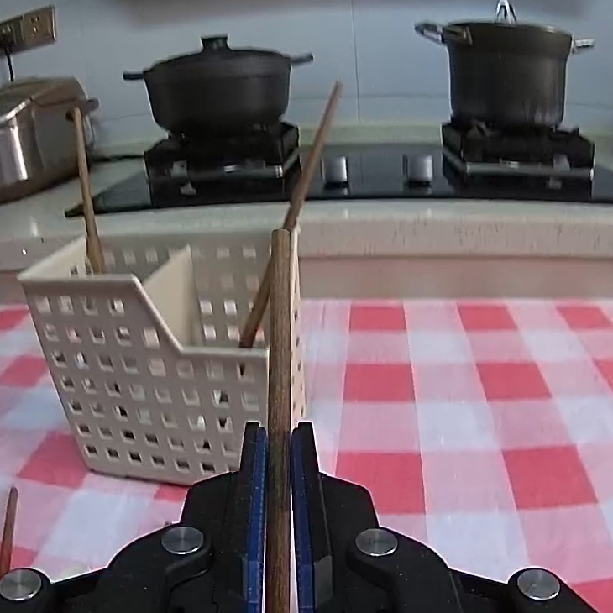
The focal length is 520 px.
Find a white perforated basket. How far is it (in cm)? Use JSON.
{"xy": [158, 390], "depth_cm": 28.2}
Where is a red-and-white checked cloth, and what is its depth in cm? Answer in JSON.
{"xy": [555, 435], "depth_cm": 32.4}
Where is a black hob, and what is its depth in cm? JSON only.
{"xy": [610, 189], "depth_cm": 58.0}
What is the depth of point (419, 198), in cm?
56.2
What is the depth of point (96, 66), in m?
1.039
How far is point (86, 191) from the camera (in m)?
0.335
